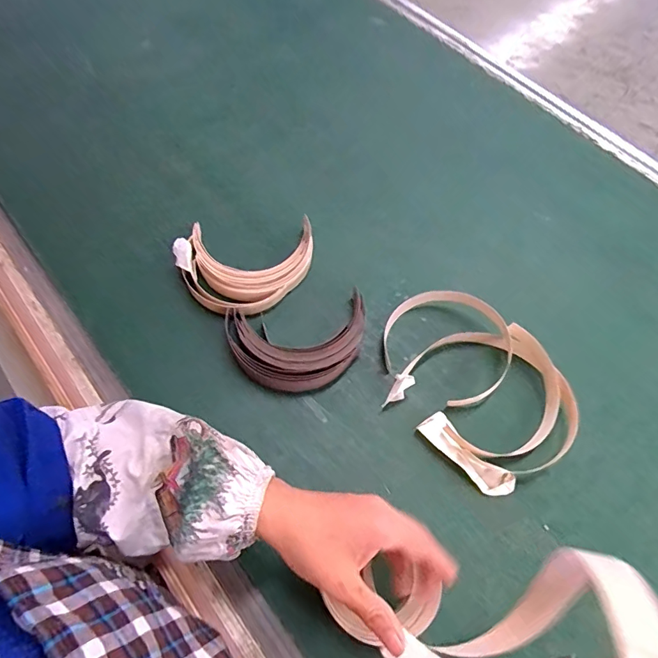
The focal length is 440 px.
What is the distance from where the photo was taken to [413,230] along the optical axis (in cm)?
65.7

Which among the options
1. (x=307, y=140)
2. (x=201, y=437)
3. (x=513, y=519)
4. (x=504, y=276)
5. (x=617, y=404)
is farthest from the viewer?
(x=307, y=140)

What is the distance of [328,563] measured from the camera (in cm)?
29.3

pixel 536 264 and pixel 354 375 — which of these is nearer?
pixel 354 375

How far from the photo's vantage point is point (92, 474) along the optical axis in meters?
0.310

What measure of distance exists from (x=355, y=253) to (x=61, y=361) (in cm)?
40.2

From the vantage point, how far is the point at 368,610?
0.288m

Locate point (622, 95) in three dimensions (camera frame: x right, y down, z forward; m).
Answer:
(1.468, -1.168, 2.284)

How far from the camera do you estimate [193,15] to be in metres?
0.804

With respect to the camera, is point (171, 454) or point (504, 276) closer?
point (171, 454)

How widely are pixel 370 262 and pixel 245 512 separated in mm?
415

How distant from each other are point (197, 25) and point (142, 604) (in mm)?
928

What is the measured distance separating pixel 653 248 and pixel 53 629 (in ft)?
2.483

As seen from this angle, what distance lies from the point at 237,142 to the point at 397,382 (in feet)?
1.550

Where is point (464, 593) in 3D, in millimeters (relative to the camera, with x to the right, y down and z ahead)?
(135, 265, 443)

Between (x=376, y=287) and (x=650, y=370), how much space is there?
0.354 m

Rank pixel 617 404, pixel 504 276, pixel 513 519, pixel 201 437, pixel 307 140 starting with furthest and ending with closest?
1. pixel 307 140
2. pixel 504 276
3. pixel 617 404
4. pixel 513 519
5. pixel 201 437

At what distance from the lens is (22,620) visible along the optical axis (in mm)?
210

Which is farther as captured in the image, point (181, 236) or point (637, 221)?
point (637, 221)

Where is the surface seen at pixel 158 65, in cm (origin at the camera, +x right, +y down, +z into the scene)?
(-30.9, -47.7, 80.3)

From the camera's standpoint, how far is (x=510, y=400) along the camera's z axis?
1.693 ft

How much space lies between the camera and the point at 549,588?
29.3 cm

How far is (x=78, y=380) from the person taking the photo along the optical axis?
497 millimetres
